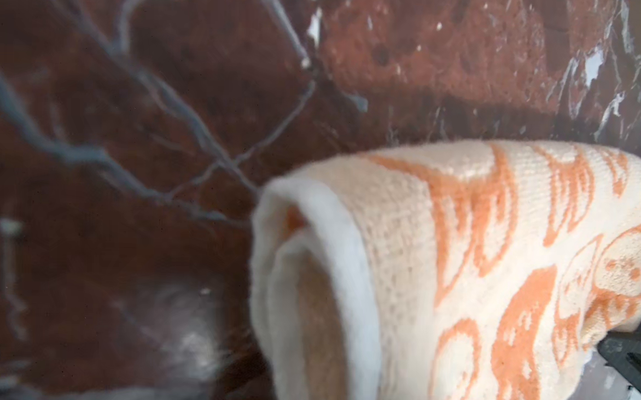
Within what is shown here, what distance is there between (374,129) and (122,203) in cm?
5.2

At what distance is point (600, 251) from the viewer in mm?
151

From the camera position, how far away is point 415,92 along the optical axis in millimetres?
93

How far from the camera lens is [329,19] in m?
0.075

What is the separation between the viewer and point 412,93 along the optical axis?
0.302 ft

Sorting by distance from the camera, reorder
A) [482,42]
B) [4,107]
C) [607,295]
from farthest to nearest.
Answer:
[607,295] → [482,42] → [4,107]

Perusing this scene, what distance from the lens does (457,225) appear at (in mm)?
70

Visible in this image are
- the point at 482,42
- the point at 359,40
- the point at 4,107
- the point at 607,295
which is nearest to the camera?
the point at 4,107

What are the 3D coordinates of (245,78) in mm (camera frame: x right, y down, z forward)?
(-12, -19, 68)

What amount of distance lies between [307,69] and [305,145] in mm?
13

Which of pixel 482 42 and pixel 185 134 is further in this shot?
pixel 482 42

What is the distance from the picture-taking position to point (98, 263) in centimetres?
6.0

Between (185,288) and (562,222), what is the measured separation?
0.357 ft

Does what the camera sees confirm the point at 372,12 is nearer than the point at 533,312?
Yes

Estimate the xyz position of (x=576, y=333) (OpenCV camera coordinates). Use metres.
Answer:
(0.131, 0.064, 0.165)

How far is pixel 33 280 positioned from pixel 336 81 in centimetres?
5.8

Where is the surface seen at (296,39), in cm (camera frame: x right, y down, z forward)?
(-0.4, -2.7, 7.2)

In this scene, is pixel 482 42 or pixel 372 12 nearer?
pixel 372 12

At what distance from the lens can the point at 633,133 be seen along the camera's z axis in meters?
0.223

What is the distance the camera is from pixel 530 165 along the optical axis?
0.091 metres

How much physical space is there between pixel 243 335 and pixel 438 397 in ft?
0.162

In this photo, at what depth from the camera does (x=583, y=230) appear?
4.92 inches

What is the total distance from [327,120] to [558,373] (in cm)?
16.6
